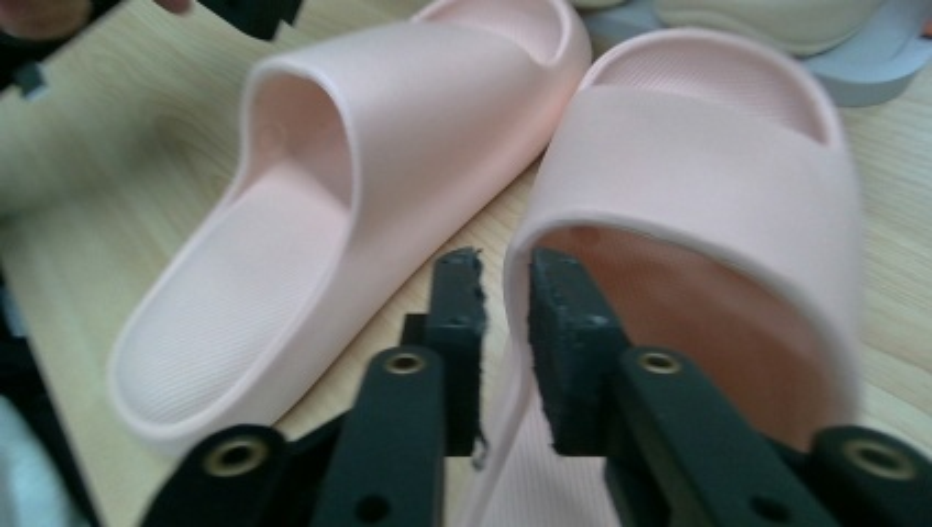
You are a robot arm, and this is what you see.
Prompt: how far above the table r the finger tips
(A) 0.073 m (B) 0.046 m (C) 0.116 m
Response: A

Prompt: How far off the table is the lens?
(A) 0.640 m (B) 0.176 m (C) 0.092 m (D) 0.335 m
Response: B

